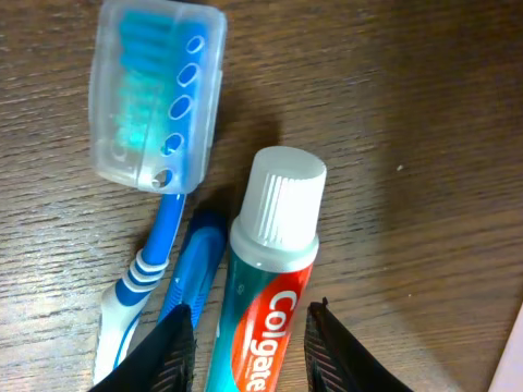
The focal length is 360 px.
Reading the image from right to left, which do you come to first, the capped toothbrush seen at <156, 98> or the Colgate toothpaste tube seen at <268, 271>? the Colgate toothpaste tube
Held up as a printed transparency and seen from its reverse side, which side of the Colgate toothpaste tube seen at <268, 271> would the capped toothbrush seen at <156, 98> be on, left or right? right
